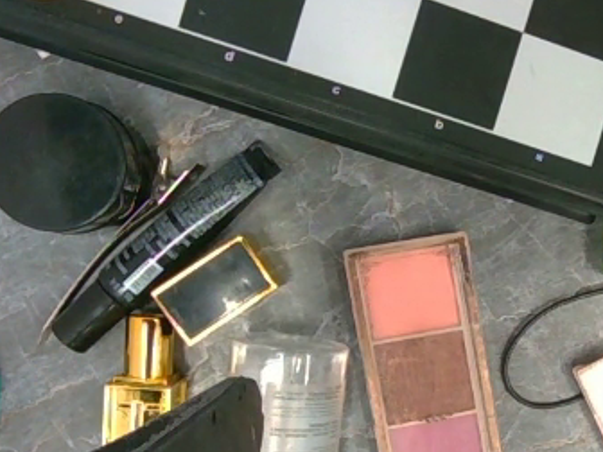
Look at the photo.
Operator: Camera distance of pixel (x=4, y=266)? A rough figure will do.
Robot: That's 31 cm.
Operator: Pixel (x=399, y=366) to pixel (x=72, y=4), how far? A rough figure will do.
Robot: It comes to 16 cm.
Operator: Find the distance between pixel (x=494, y=232) and the camera. A rough figure will do.
Robot: Approximately 29 cm.
